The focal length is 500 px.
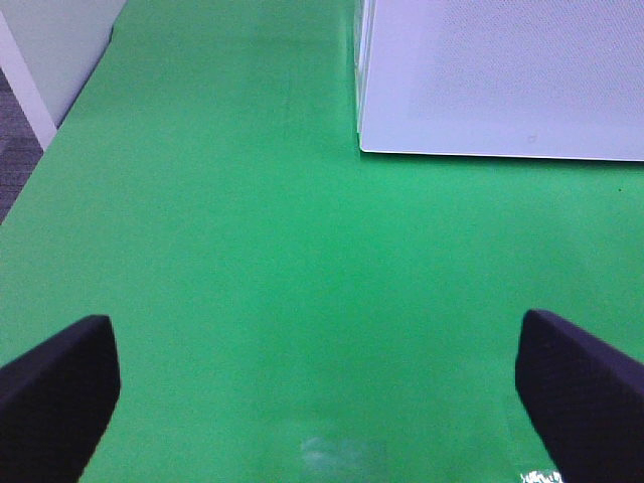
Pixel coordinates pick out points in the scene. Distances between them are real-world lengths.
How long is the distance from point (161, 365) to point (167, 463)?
0.237ft

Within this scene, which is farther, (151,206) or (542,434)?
(151,206)

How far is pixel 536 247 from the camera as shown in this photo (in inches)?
18.10

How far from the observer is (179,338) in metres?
0.398

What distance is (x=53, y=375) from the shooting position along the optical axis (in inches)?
3.67

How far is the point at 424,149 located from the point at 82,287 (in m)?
0.358

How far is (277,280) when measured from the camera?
435mm

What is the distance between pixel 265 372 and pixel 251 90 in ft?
1.231

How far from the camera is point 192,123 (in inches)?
22.92

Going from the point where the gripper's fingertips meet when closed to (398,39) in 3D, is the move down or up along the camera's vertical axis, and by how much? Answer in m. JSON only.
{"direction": "up", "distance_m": 0.191}

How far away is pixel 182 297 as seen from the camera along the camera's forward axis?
42.4 cm

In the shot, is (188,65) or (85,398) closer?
(85,398)

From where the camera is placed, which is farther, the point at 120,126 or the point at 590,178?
the point at 120,126

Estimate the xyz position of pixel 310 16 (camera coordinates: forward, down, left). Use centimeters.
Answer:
(74.6, -30.4, 1.4)

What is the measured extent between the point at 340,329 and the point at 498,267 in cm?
15.5

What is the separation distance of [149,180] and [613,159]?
491 millimetres

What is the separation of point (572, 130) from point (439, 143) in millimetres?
132

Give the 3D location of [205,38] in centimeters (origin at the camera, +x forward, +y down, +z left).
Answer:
(70.7, -25.6, 16.2)

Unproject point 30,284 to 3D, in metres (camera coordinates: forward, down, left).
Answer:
(0.434, 0.056, 0.250)

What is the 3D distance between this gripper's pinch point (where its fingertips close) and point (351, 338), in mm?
285

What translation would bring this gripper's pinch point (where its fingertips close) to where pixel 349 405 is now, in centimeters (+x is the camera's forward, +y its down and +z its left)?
(24.1, 10.3, -2.1)

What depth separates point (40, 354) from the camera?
96 mm

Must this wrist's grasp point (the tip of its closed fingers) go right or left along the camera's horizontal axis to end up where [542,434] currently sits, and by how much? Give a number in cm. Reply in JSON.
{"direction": "right", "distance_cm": 4.9}

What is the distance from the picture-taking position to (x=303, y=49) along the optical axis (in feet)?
2.252

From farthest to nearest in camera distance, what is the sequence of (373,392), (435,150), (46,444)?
1. (435,150)
2. (373,392)
3. (46,444)

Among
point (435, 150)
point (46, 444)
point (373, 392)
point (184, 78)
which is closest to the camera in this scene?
point (46, 444)

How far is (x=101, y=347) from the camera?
11.2 cm
